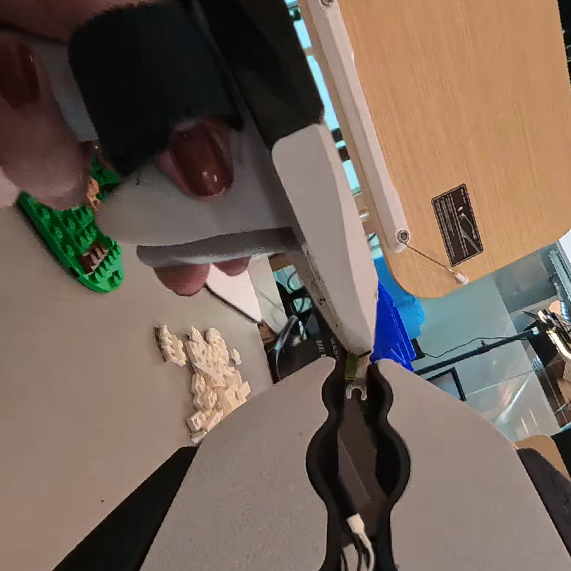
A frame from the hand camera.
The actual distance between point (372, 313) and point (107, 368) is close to 14.4 centimetres.
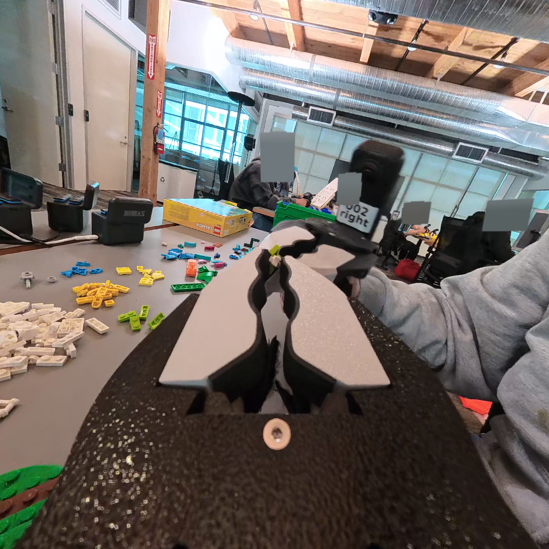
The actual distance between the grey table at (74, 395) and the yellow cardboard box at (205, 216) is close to 54.4 centimetres.
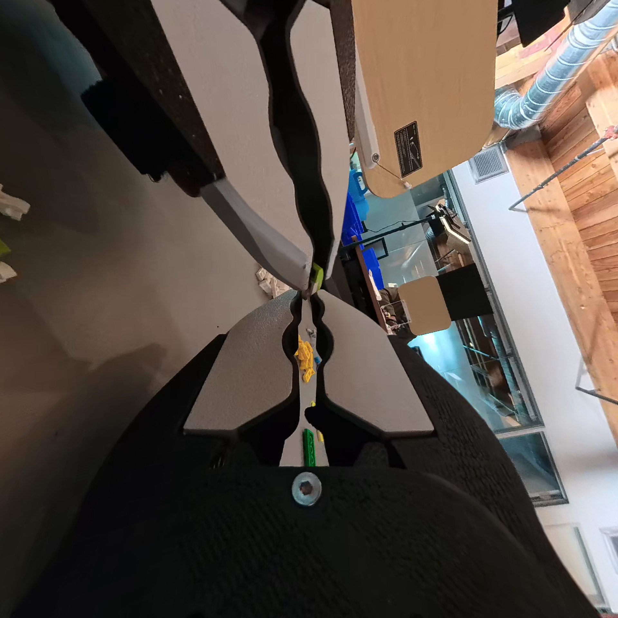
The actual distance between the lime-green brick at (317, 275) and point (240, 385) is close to 5.7 centimetres.
